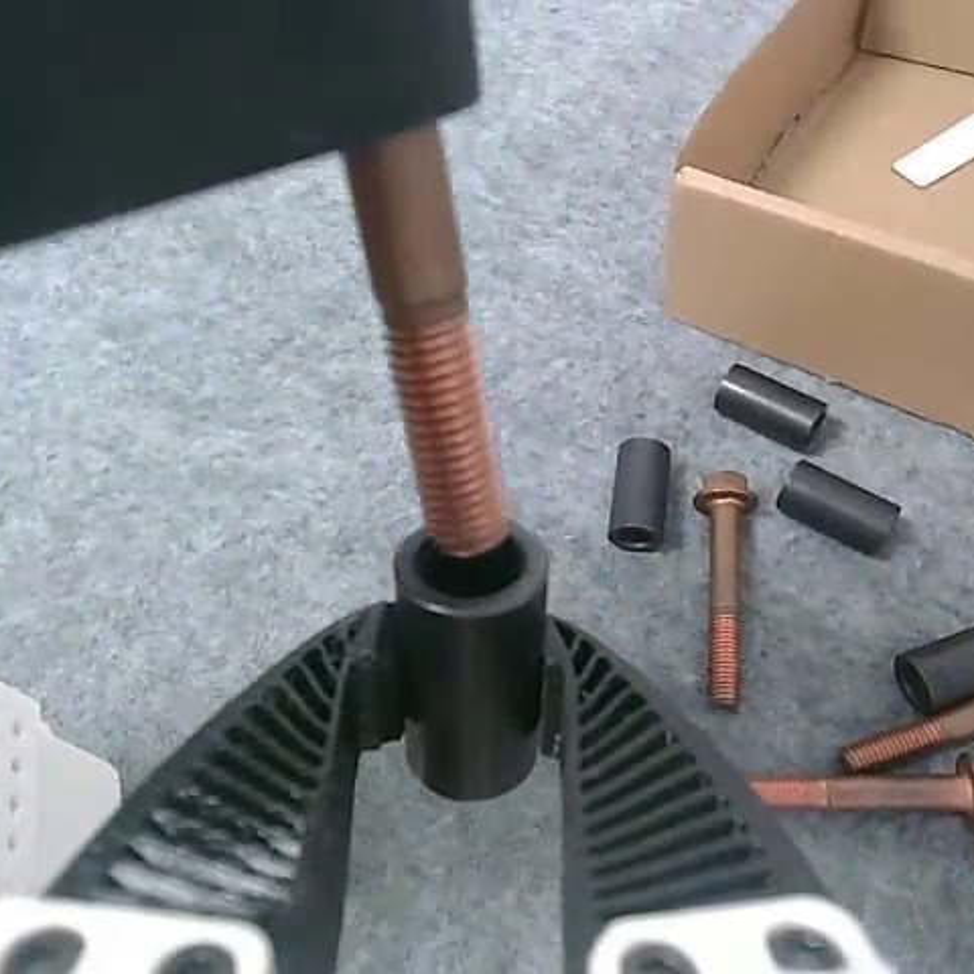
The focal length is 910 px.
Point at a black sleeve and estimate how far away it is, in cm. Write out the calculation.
Location: (469, 680)
Edge pixels: (396, 662), (542, 662)
Apparent size = 542 - 396 = 146 px
Real size ≈ 2.0 cm
Distance from the camera = focal length * real size / apparent size = 910 * 2.0 / 146 = 12.5 cm
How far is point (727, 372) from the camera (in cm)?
31.5
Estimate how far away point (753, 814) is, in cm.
9.0
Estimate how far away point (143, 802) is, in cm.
8.9
